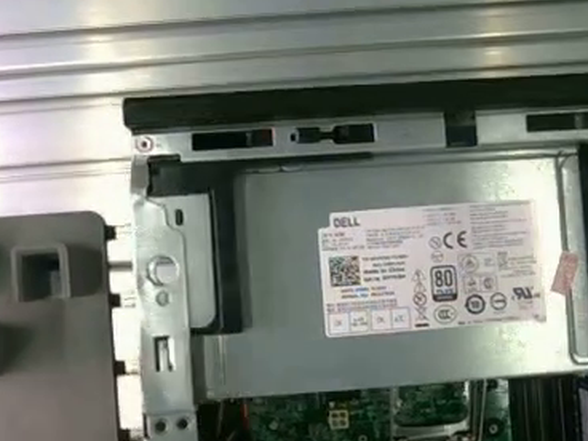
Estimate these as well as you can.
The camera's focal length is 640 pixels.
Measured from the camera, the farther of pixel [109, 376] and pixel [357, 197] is pixel [109, 376].
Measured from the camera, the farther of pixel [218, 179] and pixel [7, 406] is pixel [7, 406].
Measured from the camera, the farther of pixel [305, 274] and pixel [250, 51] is pixel [250, 51].
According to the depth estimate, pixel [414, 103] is 21.1 centimetres from the camera.
